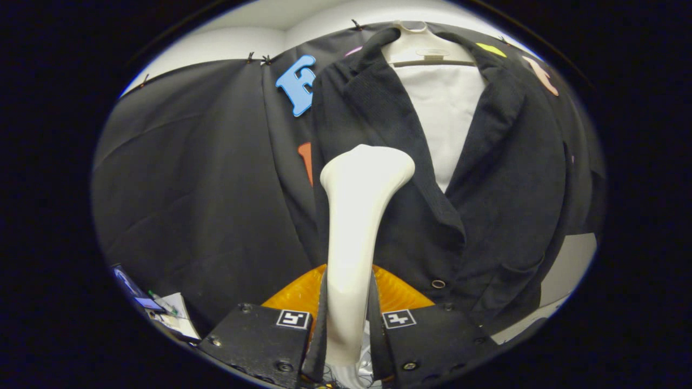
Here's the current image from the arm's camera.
[INFO] the point at 490,226 depth (from camera): 6.0 inches.
[INFO] the point at 275,262 distance from the point at 476,102: 40.4 inches.
[INFO] the point at 490,226 ↔ the point at 279,75 distance: 40.3 inches.
[INFO] true distance the point at 460,164 to the point at 279,239: 34.1 inches.
[INFO] the point at 279,239 distance from viewpoint: 32.1 inches.
